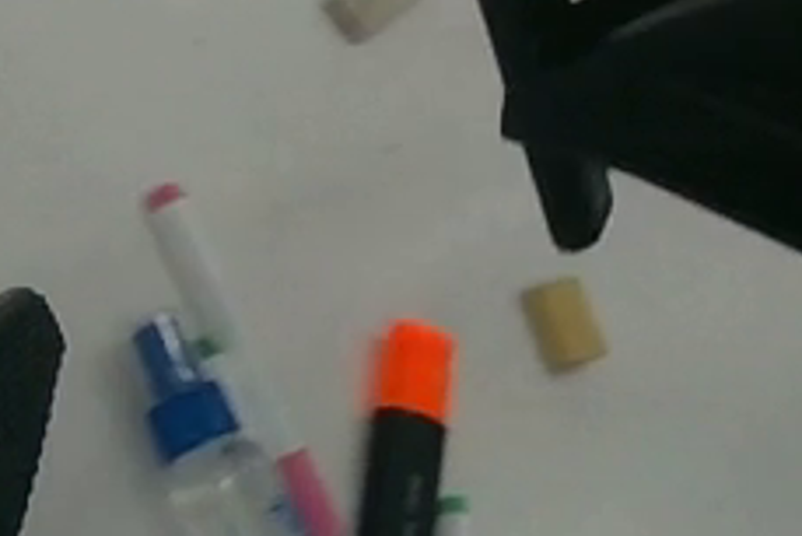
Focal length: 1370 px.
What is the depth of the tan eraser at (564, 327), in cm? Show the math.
Real span ≈ 3.4 cm
Opposite edges: (547, 281), (579, 366)
Span in the image = √((579 - 547)² + (366 - 281)²) = 91 px
Distance from the camera = focal length · real span / span in the image = 1370 · 3.4 / 91 = 51.2 cm
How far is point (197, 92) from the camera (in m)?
0.461
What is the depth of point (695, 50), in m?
0.258
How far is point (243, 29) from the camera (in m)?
0.487
